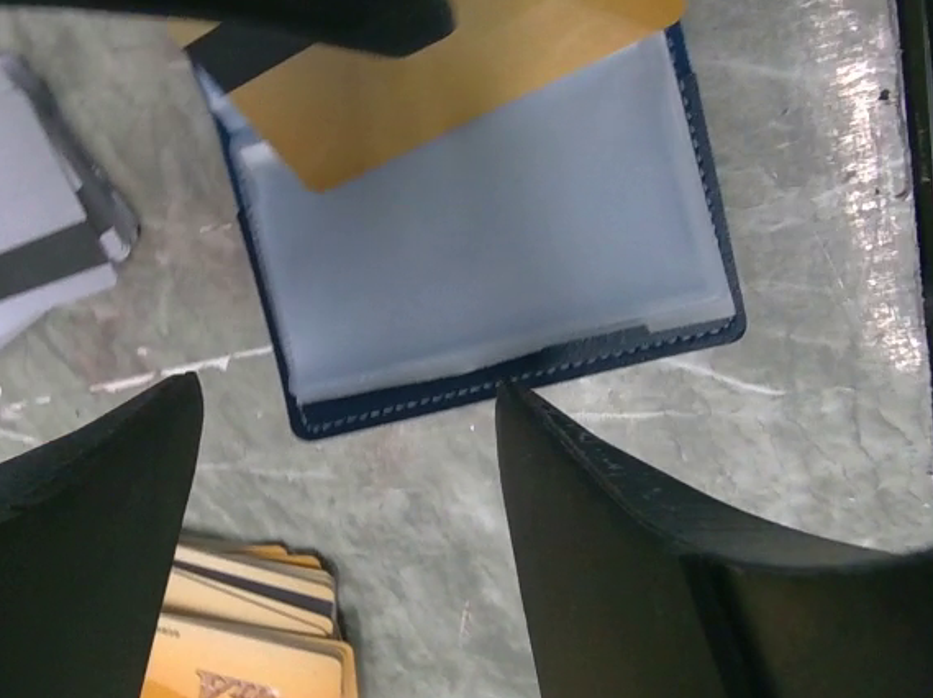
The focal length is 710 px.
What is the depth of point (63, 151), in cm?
17.9
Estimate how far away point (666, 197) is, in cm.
14.5
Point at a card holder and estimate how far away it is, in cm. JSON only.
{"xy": [592, 310], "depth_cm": 15.5}
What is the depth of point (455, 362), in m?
0.167
